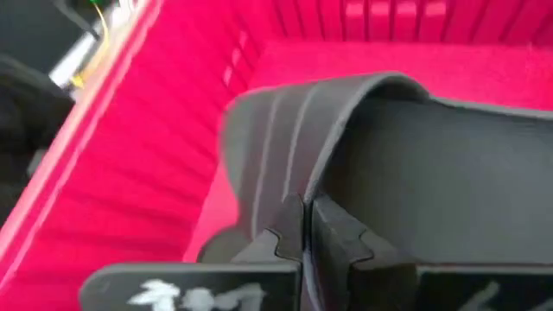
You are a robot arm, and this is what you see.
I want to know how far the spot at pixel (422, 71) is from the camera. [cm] 36.1 cm
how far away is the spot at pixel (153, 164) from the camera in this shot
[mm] 298 mm
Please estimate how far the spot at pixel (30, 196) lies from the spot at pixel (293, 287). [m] 0.247 m
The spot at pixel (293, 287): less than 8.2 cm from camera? yep
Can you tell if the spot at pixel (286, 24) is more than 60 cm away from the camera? nope
